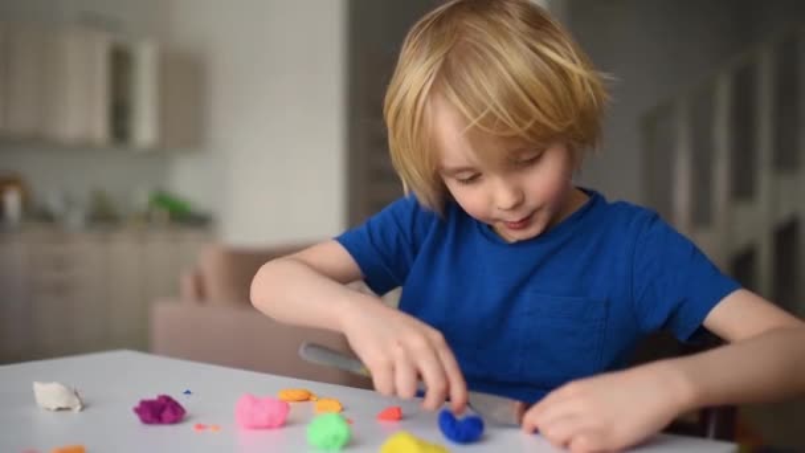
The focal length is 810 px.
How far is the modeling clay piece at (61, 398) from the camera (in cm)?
62.4
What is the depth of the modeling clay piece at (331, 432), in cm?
51.6
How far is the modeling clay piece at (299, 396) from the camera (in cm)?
65.8
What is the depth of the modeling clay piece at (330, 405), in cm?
62.2
